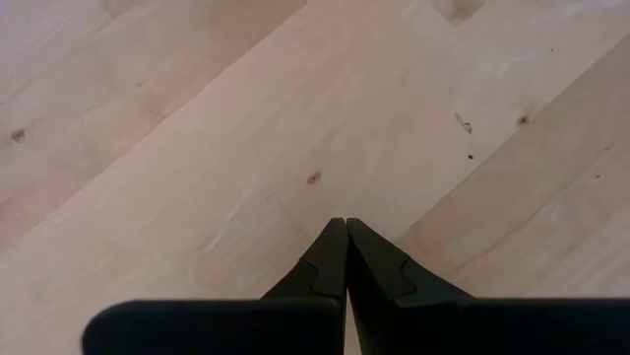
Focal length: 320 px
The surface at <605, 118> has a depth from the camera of 4.9 inches.
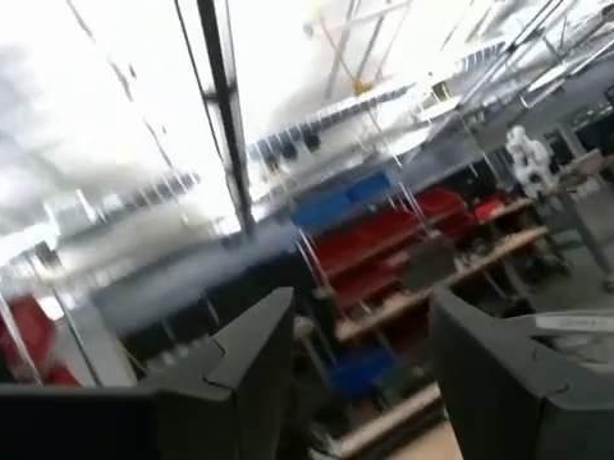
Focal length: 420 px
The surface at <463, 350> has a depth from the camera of 3.3 inches.
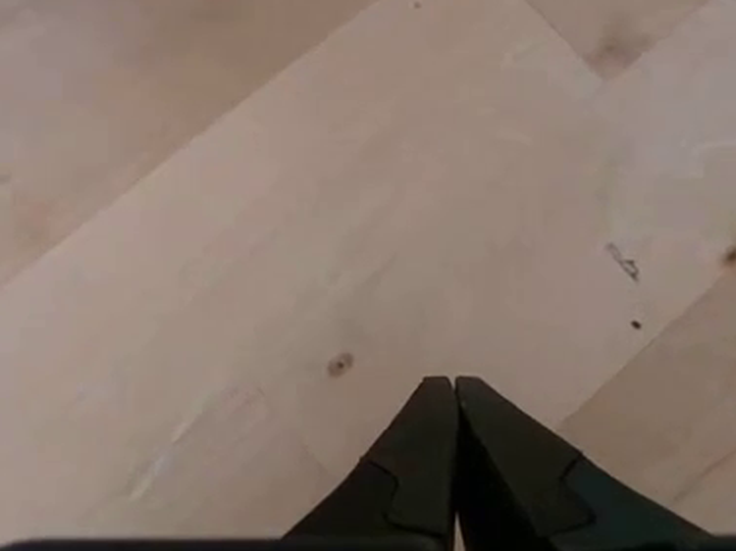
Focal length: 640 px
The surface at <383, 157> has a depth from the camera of 5.3 inches.
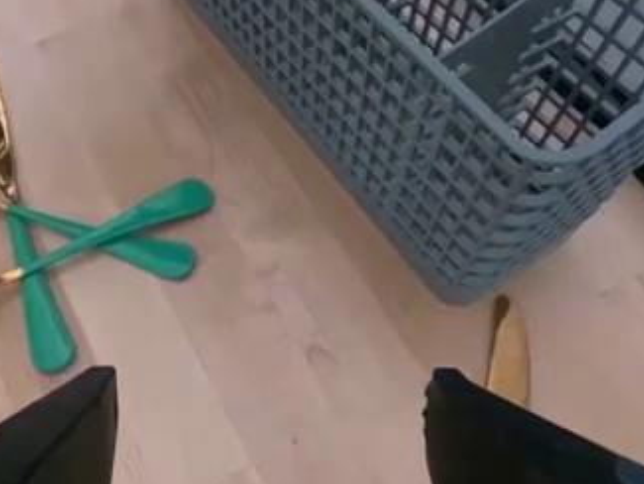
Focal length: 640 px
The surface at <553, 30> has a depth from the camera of 11.2 inches.
